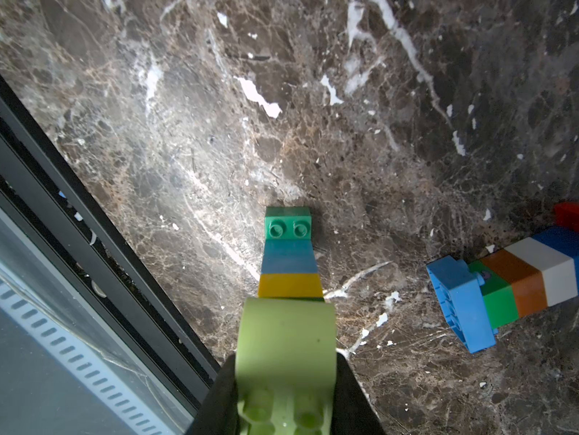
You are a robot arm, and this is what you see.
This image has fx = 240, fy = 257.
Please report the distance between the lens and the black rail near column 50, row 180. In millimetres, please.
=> It's about 169 mm away.
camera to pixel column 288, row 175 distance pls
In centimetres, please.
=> About 17.1 cm from the camera.
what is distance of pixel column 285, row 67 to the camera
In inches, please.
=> It's 5.8 in away.
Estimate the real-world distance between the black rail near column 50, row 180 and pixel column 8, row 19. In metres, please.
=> Approximately 0.088 m.
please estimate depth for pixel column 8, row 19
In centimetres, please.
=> The camera is 13.5 cm from pixel column 8, row 19.
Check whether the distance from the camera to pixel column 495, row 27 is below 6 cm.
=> no
